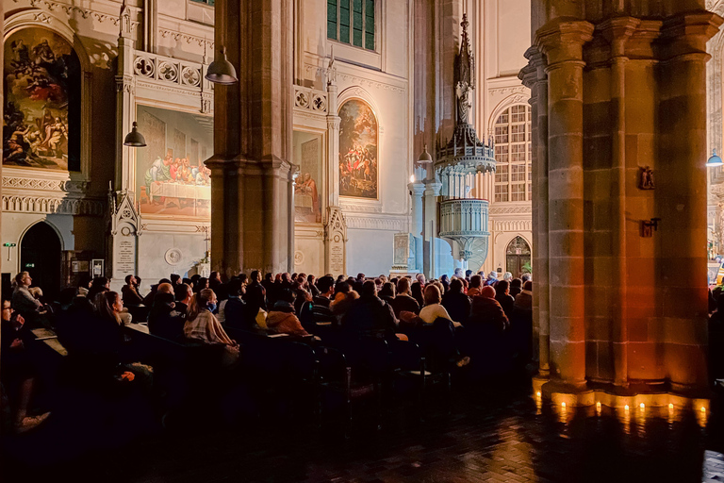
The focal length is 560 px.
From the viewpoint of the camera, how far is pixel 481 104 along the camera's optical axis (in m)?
25.3

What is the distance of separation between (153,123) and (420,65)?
1199 centimetres

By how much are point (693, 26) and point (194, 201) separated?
1406cm

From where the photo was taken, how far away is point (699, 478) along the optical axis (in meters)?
4.14

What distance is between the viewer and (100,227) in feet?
51.2

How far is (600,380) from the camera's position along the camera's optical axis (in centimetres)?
626

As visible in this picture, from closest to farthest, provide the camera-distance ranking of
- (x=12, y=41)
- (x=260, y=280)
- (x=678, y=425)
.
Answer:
(x=678, y=425)
(x=260, y=280)
(x=12, y=41)

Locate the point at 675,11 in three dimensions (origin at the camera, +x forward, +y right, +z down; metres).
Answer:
(6.12, 3.44, -2.52)

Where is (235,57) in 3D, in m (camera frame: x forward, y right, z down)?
(11.88, -2.69, -3.92)

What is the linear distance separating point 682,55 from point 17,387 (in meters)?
6.98

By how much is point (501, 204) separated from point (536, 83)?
18288 millimetres

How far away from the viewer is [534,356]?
7.23 meters

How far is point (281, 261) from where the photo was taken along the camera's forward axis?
12.0 m

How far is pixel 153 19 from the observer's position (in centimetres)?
1636

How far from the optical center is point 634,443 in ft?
16.1

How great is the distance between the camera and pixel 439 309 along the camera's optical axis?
6676 millimetres

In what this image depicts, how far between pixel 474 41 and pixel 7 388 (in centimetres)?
2471

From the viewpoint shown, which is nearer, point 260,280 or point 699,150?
point 699,150

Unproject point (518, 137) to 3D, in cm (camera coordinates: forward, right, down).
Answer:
(2500, 702, -466)

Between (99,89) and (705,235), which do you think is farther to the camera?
(99,89)

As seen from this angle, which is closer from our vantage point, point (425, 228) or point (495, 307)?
point (495, 307)

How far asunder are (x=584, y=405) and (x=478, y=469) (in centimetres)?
242

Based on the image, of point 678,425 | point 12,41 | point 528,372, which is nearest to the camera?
point 678,425
